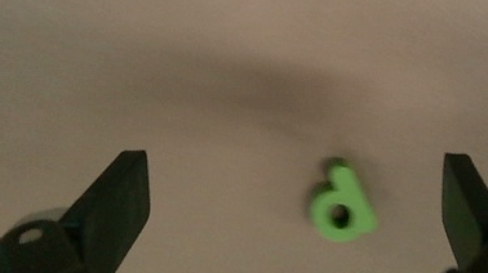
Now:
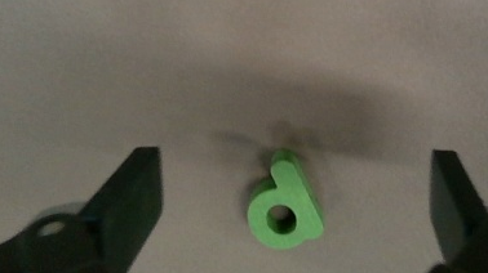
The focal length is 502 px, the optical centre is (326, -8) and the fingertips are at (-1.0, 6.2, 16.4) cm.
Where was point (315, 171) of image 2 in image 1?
[367, 175]
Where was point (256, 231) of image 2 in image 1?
[317, 226]
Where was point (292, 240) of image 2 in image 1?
[350, 234]
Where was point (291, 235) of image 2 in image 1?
[348, 229]
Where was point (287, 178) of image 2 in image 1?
[343, 181]
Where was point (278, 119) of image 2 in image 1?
[332, 128]
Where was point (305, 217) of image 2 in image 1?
[361, 214]
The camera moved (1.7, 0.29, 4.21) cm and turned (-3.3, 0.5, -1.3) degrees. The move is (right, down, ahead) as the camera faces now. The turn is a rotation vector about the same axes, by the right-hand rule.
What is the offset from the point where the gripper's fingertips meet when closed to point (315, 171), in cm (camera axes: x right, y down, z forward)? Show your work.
Match in image 1: (367, 175)
Lens distortion: small
Without the rotation = (367, 175) rotated by (3.3, -0.5, 1.3) degrees = (358, 144)
Disparity in x = 358 - 315 = 43 px
Pixels from centre = 358 - 326 = 32 px
Depth = (focal length · move right - pixels from centre · move ahead) / disparity = (502 · 1.7 - 32 · 4.21) / 43 = (853.4 - 134.72) / 43 = 718.68 / 43 = 16.7 cm
Right of the camera = (x - centre x) · depth / focal length = (315 - 326) · 16.7 / 502 = -0.4 cm
Down from the camera = (y - centre y) · depth / focal length = (171 - (-8)) · 16.7 / 502 = 6.0 cm
Offset = (right, down, depth) - fingertips = (-0.4, 6.0, 16.7) - (-1.0, 6.2, 16.4) = (0.6, -0.2, 0.3) cm
Between the fingers? yes
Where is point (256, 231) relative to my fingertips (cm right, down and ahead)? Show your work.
Match in image 1: (317, 226)
Lens distortion: small
Without the rotation = (317, 226) rotated by (3.3, -0.5, 1.3) degrees = (308, 191)
Disparity in x = 308 - 256 = 52 px
Pixels from centre = 308 - 326 = -18 px
Depth = (focal length · move right - pixels from centre · move ahead) / disparity = (502 · 1.7 - (-18) · 4.21) / 52 = (853.4 - (-75.78)) / 52 = 929.18 / 52 = 17.9 cm
Right of the camera = (x - centre x) · depth / focal length = (256 - 326) · 17.9 / 502 = -2.5 cm
Down from the camera = (y - centre y) · depth / focal length = (231 - (-8)) · 17.9 / 502 = 8.5 cm
Offset = (right, down, depth) - fingertips = (-2.5, 8.5, 17.9) - (-1.0, 6.2, 16.4) = (-1.5, 2.3, 1.5) cm
Between the fingers? no
